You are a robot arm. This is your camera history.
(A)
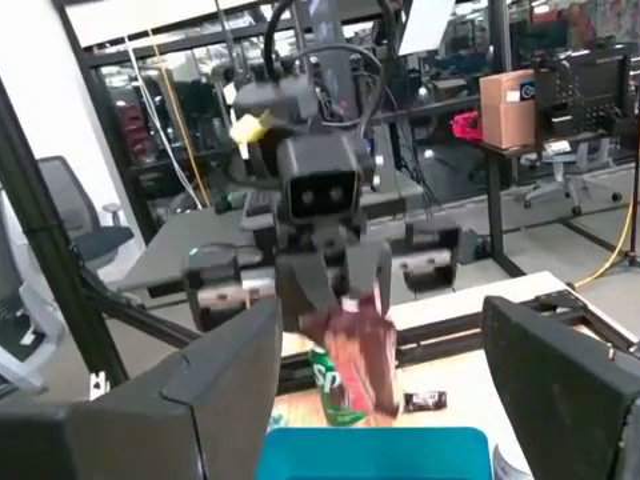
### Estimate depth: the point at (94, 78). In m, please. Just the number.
3.58

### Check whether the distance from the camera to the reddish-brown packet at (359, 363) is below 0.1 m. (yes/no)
No

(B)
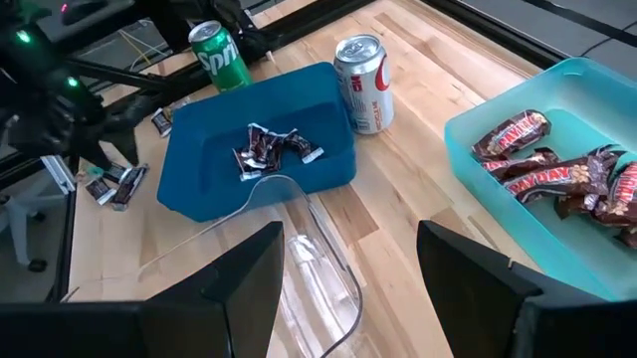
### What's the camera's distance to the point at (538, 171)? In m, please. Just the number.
0.32

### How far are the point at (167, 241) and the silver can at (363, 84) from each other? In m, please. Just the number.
0.33

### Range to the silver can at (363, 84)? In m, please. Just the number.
0.38

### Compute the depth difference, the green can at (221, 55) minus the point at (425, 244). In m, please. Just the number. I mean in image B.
0.41

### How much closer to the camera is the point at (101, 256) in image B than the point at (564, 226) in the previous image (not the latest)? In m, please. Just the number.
2.55

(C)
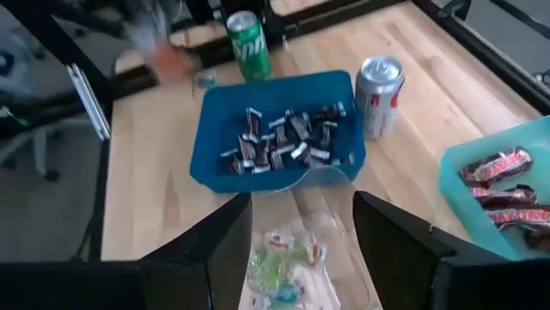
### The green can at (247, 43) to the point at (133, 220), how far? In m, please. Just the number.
0.36

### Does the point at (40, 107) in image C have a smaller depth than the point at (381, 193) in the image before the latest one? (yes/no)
No

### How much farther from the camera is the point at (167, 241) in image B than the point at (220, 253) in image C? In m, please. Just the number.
0.37

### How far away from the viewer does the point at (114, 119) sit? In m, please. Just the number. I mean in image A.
3.66

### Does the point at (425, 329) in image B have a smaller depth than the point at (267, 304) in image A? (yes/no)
No

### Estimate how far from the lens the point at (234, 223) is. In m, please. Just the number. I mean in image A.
1.40

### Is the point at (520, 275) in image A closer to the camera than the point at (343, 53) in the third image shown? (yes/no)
No

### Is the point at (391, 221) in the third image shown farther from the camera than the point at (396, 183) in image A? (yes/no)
No

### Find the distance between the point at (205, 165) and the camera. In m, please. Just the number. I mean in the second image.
0.51

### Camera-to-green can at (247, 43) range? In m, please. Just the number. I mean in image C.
0.49

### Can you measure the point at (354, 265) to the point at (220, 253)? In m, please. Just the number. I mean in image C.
0.34

